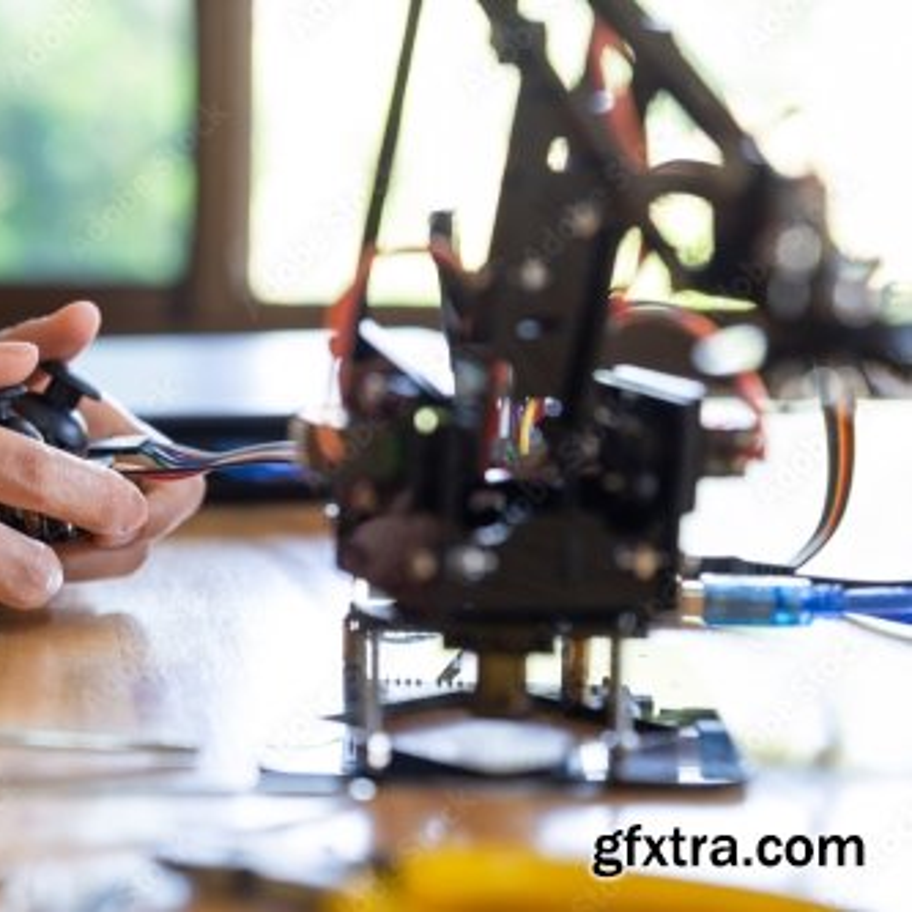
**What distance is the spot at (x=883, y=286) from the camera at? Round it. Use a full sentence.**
The spot at (x=883, y=286) lies at roughly 0.69 m from the camera.

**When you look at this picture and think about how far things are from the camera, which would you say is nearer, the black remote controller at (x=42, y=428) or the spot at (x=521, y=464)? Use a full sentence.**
For the black remote controller at (x=42, y=428) versus the spot at (x=521, y=464), closer to the camera is the spot at (x=521, y=464).

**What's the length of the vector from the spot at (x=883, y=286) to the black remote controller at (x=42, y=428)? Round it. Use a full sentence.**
The segment joining the spot at (x=883, y=286) and the black remote controller at (x=42, y=428) has a length of 0.28 m.

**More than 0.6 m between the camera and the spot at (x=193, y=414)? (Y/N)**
Y.

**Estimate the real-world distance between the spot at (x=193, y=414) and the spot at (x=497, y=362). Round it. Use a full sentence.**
From the spot at (x=193, y=414) to the spot at (x=497, y=362) it is 0.40 m.

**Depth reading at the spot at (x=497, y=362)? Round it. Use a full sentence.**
In camera coordinates, the spot at (x=497, y=362) has a depth of 0.74 m.

